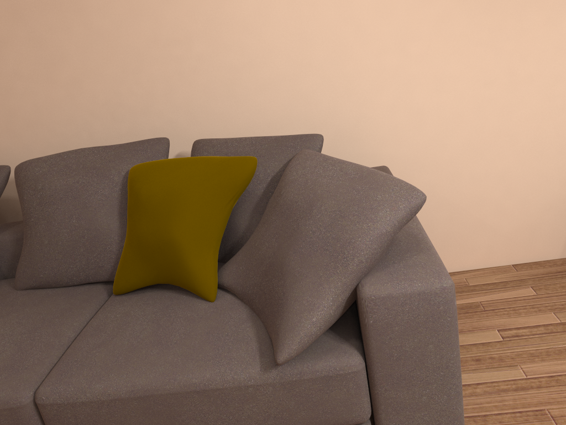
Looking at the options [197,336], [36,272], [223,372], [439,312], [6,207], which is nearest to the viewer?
[439,312]

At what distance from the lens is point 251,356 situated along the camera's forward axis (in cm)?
147

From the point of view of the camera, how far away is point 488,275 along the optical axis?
2.75 meters

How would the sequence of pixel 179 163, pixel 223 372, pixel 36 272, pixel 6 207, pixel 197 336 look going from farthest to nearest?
1. pixel 6 207
2. pixel 36 272
3. pixel 179 163
4. pixel 197 336
5. pixel 223 372

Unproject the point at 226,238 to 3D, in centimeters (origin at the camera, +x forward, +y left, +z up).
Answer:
(203, 23, -11)

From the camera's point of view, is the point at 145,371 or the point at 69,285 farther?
the point at 69,285

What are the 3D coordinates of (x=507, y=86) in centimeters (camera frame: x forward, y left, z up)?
(249, -114, 64)

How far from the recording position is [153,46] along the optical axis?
2524 millimetres

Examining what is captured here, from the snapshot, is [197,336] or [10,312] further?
[10,312]

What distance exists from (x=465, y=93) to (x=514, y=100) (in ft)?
0.82

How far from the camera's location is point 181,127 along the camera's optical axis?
2.66 meters

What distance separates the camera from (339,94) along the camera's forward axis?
2.55 meters

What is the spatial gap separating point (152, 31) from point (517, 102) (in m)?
1.90

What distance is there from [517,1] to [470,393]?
71.5 inches

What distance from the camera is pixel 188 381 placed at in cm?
144

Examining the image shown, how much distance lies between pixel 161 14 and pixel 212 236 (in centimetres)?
132

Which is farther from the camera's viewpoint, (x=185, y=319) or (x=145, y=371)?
(x=185, y=319)

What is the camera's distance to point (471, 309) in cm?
247

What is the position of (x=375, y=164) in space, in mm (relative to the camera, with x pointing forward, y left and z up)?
(2663, -503, 263)

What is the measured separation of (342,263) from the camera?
136 centimetres

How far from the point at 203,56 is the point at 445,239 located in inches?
65.4

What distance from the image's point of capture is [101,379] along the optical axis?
1.50m

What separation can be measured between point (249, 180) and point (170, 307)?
0.55 m
